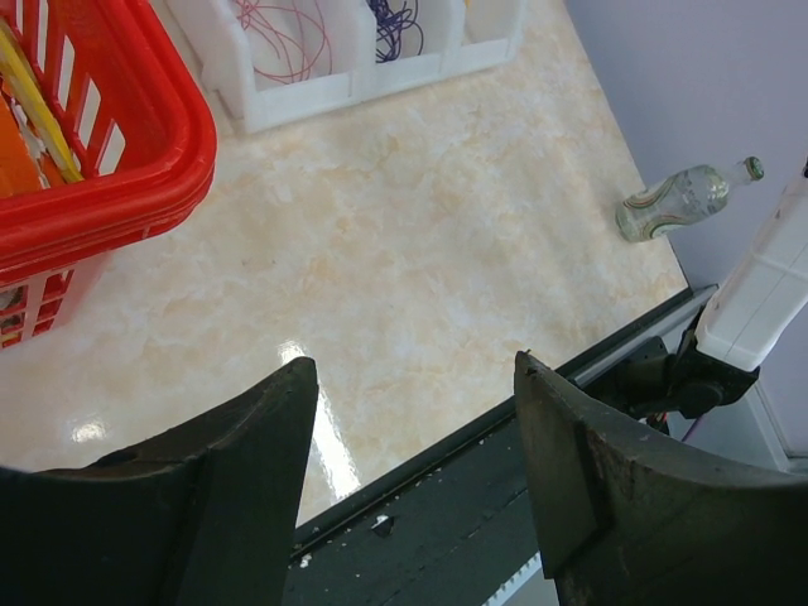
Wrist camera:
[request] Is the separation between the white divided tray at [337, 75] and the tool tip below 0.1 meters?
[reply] no
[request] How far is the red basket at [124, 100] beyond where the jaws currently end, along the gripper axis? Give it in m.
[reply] That'd be 0.055 meters.
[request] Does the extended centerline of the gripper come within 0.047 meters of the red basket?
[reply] no
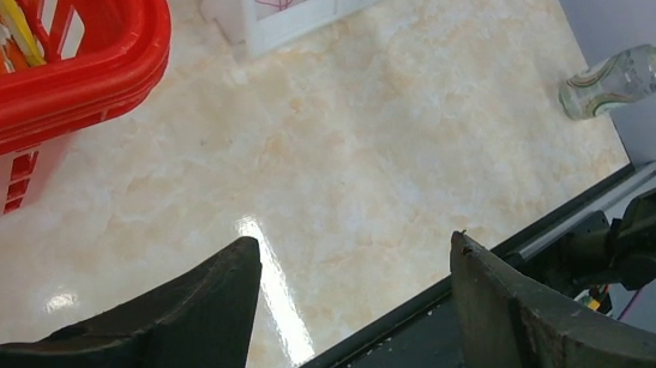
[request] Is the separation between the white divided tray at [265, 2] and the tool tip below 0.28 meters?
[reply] no
